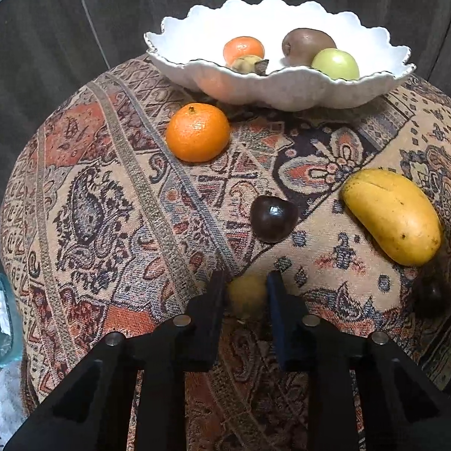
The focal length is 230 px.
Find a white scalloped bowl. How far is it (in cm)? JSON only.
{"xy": [285, 90], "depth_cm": 13.1}
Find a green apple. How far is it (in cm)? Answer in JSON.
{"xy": [336, 64], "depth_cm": 16.1}
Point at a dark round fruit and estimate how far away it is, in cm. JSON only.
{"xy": [273, 218], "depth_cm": 12.4}
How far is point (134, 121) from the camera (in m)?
0.195
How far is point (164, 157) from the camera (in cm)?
17.2
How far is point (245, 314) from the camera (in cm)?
10.8
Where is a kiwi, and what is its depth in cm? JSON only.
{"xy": [304, 44], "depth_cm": 17.6}
